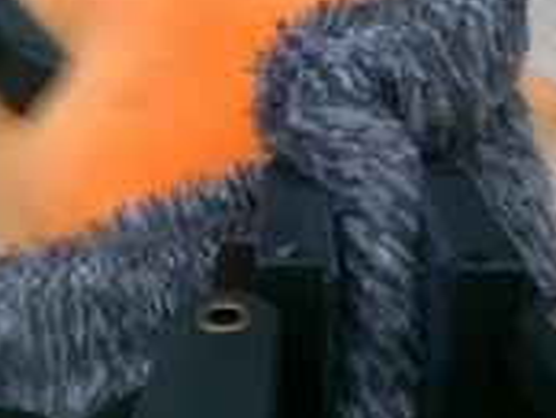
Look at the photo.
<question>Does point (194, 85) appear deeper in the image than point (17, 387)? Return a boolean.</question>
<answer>True</answer>
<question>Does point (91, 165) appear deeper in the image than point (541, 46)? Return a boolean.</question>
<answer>False</answer>
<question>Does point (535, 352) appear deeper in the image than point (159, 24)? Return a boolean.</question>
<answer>False</answer>
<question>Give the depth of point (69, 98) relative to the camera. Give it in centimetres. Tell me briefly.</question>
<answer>Somewhere near 14.1 centimeters.</answer>
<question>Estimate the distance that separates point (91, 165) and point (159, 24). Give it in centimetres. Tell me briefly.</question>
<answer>roughly 3.6 centimeters</answer>
